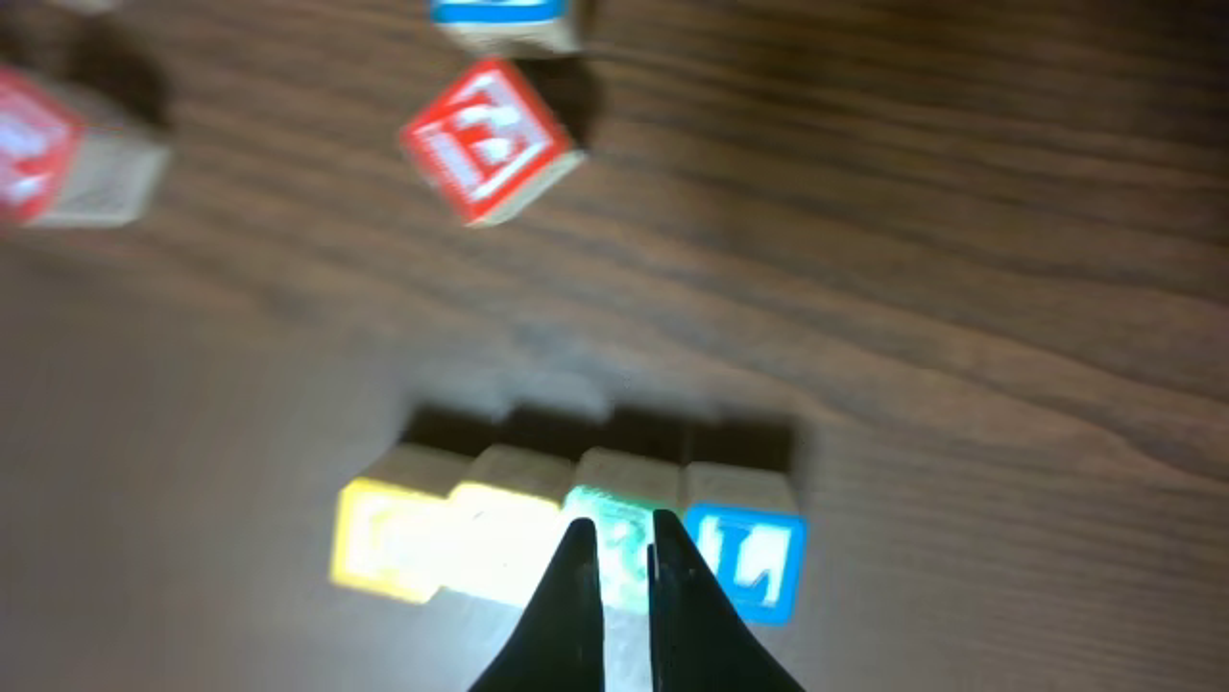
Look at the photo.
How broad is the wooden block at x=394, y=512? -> 32 mm
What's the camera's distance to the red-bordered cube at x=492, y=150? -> 150 mm
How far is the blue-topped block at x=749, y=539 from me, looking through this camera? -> 157 mm
